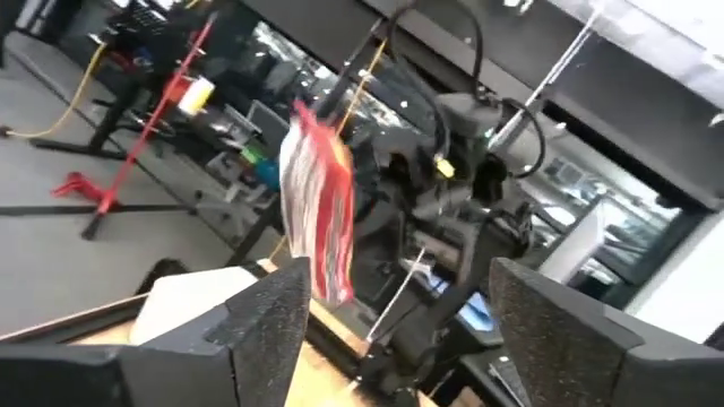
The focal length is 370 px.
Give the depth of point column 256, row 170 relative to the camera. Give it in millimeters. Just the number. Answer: 1990
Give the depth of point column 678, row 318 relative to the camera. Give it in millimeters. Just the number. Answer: 2662
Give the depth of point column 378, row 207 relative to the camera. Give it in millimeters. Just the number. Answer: 339
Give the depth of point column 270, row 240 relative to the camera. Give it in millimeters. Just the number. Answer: 2985
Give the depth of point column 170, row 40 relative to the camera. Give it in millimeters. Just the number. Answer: 1970
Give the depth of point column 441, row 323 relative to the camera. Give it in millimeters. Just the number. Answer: 685
